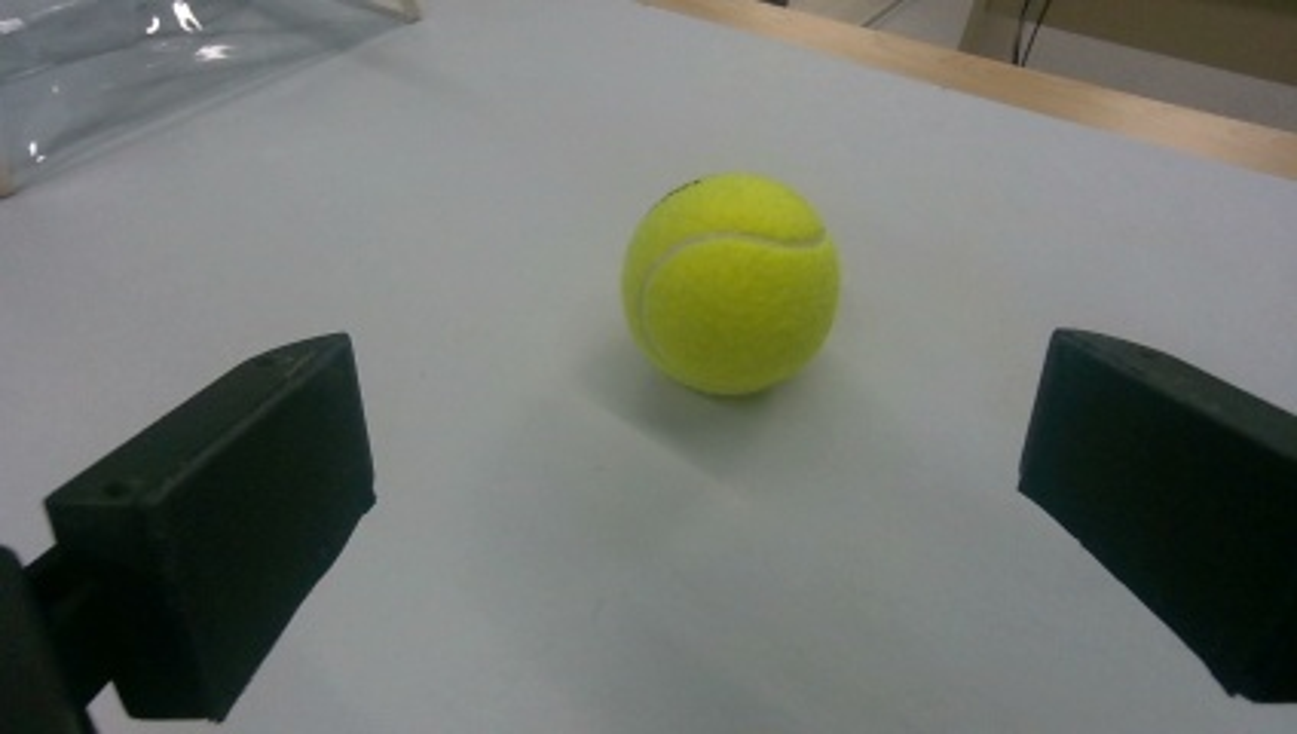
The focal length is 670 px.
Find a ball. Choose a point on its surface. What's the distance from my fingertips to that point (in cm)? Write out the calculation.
Where the fingertips would meet: pixel (700, 405), depth ≈ 11.2 cm
Ball: pixel (732, 282), depth ≈ 17.4 cm
Forward = object depth − fingertip depth = 17.4 − 11.2 = 6.2 cm
Right of the fingertips ≈ 1.3 cm
Down from the fingertips ≈ -2.8 cm
Total distance = √(forward² + right² + down²) = √(6.2² + 1.3² + (-2.8)²) = 6.9 cm
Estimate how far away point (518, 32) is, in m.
0.411
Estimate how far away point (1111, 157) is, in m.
0.312
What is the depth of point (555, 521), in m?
0.189
